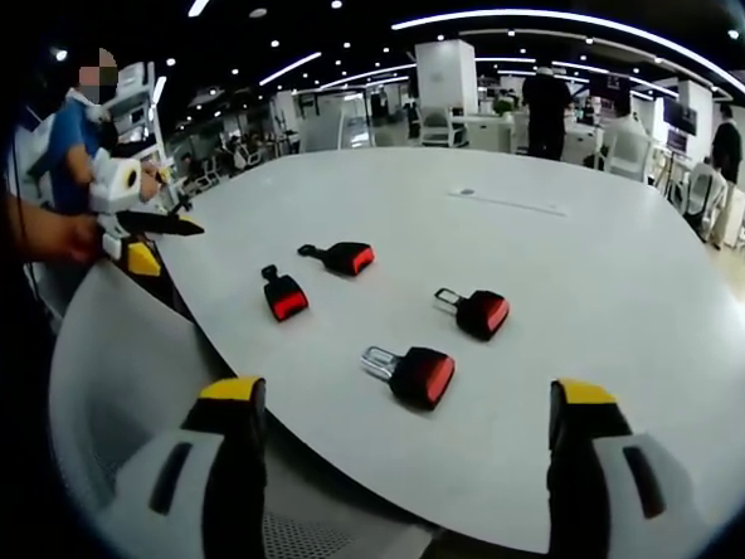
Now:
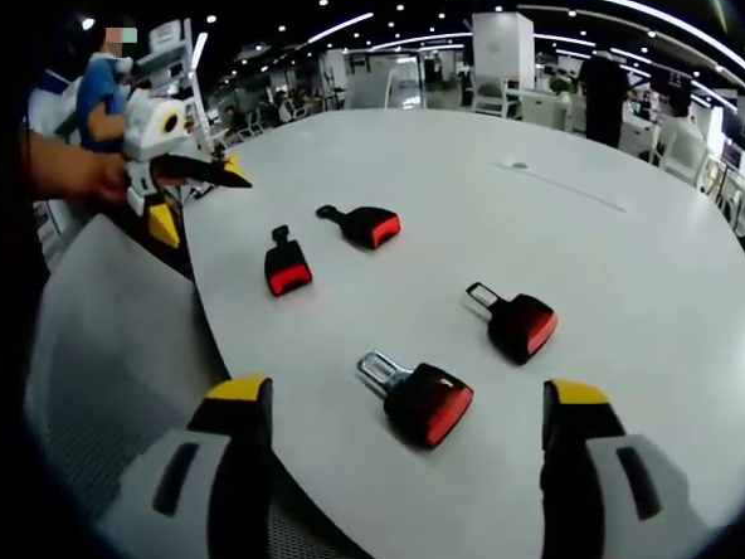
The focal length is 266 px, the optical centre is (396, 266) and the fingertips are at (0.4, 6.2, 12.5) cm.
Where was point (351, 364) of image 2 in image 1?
[355, 360]
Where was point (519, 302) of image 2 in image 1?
[476, 297]
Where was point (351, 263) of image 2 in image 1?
[337, 289]
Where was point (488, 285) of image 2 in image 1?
[451, 289]
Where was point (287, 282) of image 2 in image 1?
[288, 308]
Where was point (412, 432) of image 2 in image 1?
[413, 396]
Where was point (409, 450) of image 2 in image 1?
[413, 413]
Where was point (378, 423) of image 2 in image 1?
[384, 398]
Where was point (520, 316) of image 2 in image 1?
[478, 305]
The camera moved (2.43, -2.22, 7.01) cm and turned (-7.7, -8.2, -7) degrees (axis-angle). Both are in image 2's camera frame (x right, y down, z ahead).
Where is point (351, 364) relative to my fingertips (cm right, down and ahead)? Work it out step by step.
Same point in image 1: (355, 360)
Lens distortion: small
Corrected for the turn = (355, 360) rotated by (7.7, 8.2, 7) degrees = (386, 317)
Parallax in y = 317 − 364 = -47 px
Pixels from centre = 317 − 266 = 51 px
Depth = (focal length × move down − pixels from centre × move ahead) ÷ parallax = (266 × (-2.22) − 51 × 7.01) ÷ (-47) = (-590.52 − 357.51) ÷ (-47) = -948.03 ÷ (-47) = 20.2 cm
Right of the camera ≈ -3.6 cm
Down from the camera ≈ 7.9 cm
Offset = (right, down, depth) − fingertips = (-3.6, 7.9, 20.2) − (0.4, 6.2, 12.5) = (-4.0, 1.7, 7.7) cm
Would closing now pinch that exact spot? no
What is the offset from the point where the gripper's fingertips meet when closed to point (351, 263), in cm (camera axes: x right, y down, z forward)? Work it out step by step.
Same point in image 1: (337, 289)
Lens distortion: small
Corrected for the turn = (337, 289) rotated by (7.7, 8.2, 7) degrees = (376, 248)
Parallax in x = 376 − 351 = 25 px
Pixels from centre = 376 − 396 = -20 px
Depth = (focal length × move right − pixels from centre × move ahead) ÷ parallax = (266 × 2.43 − (-20) × 7.01) ÷ 25 = (646.38 − (-140.2)) ÷ 25 = 786.58 ÷ 25 = 31.5 cm
Right of the camera = (x − centre x) × depth ÷ focal length = (351 − 396) × 31.5 ÷ 266 = -5.3 cm
Down from the camera = (y − centre y) × depth ÷ focal length = (263 − 266) × 31.5 ÷ 266 = -0.4 cm
Offset = (right, down, depth) − fingertips = (-5.3, -0.4, 31.5) − (0.4, 6.2, 12.5) = (-5.7, -6.6, 19.0) cm
Would closing now pinch that exact spot? no
